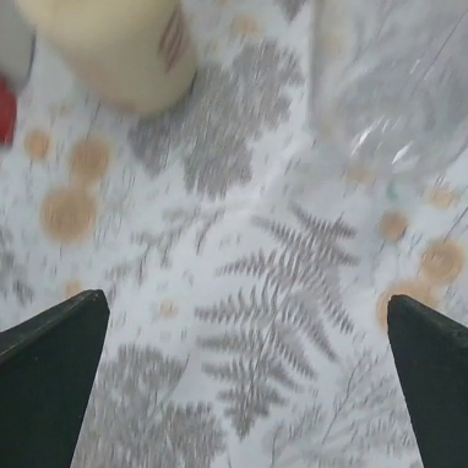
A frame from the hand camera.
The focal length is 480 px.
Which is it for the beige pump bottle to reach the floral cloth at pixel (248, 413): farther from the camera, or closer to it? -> farther
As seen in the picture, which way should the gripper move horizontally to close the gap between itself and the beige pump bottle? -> left
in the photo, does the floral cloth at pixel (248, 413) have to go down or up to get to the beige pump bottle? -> up
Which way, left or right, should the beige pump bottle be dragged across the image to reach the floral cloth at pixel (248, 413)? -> right
